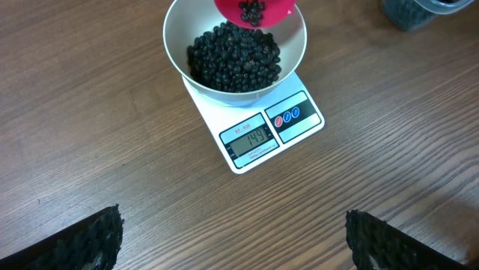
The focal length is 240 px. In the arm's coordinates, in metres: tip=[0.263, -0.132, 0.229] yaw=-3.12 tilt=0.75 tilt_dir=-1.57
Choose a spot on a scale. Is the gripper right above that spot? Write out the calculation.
Scale: at (258, 128)
Spot straight below the gripper: (235, 212)
Offset right in the image ~ 0.029 m
Offset up in the image ~ 0.110 m
Image right, in the arm's axes = (cos(yaw), sin(yaw)) = (cos(-3.12), sin(-3.12)) = (-1.000, -0.022)
Image up, in the arm's axes = (-sin(yaw), cos(yaw)) = (0.022, -1.000)
Move = offset right * image right + offset up * image up = 0.029 * (-1.000, -0.022) + 0.110 * (0.022, -1.000) = (-0.027, -0.111) m
Goal = tip + move = (0.263, -0.132) + (-0.027, -0.111) = (0.236, -0.243) m
Length of the move = sqrt((-0.027)**2 + (-0.111)**2) = 0.114 m
Lined up (within 0.02 m)? 0.114 >= 0.02, so no
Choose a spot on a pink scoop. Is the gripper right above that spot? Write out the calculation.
Pink scoop: at (273, 18)
Spot straight below the gripper: (235, 212)
Offset right in the image ~ 0.037 m
Offset up in the image ~ 0.200 m
Image right, in the arm's axes = (cos(yaw), sin(yaw)) = (cos(-3.12), sin(-3.12)) = (-1.000, -0.022)
Image up, in the arm's axes = (-sin(yaw), cos(yaw)) = (0.022, -1.000)
Move = offset right * image right + offset up * image up = 0.037 * (-1.000, -0.022) + 0.200 * (0.022, -1.000) = (-0.033, -0.201) m
Goal = tip + move = (0.263, -0.132) + (-0.033, -0.201) = (0.230, -0.333) m
Length of the move = sqrt((-0.033)**2 + (-0.201)**2) = 0.204 m
Lined up (within 0.02 m)? 0.204 >= 0.02, so no
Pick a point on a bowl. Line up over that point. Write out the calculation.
Bowl: at (193, 15)
Spot straight below the gripper: (235, 212)
Offset right in the image ~ -0.060 m
Offset up in the image ~ 0.246 m
Image right, in the arm's axes = (cos(yaw), sin(yaw)) = (cos(-3.12), sin(-3.12)) = (-1.000, -0.022)
Image up, in the arm's axes = (-sin(yaw), cos(yaw)) = (0.022, -1.000)
Move = offset right * image right + offset up * image up = -0.060 * (-1.000, -0.022) + 0.246 * (0.022, -1.000) = (0.065, -0.245) m
Goal = tip + move = (0.263, -0.132) + (0.065, -0.245) = (0.328, -0.377) m
Length of the move = sqrt(0.065**2 + (-0.245)**2) = 0.253 m
Lined up to begin with (within 0.02 m)? 0.253 >= 0.02, so no
